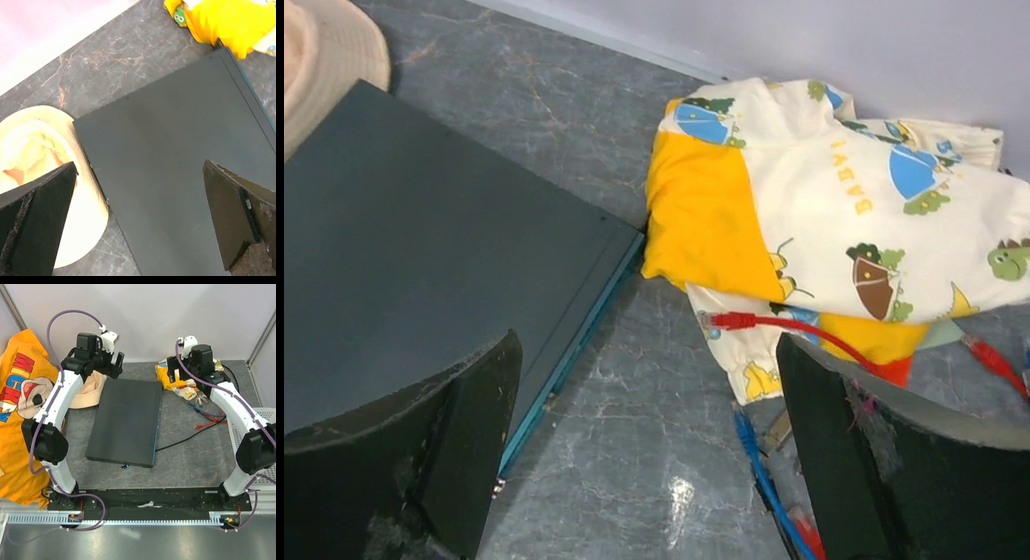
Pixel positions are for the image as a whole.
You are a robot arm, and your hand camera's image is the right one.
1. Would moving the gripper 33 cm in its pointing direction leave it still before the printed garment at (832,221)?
nope
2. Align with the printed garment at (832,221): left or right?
Aligning the TCP with the printed garment at (832,221) requires a shift to the right.
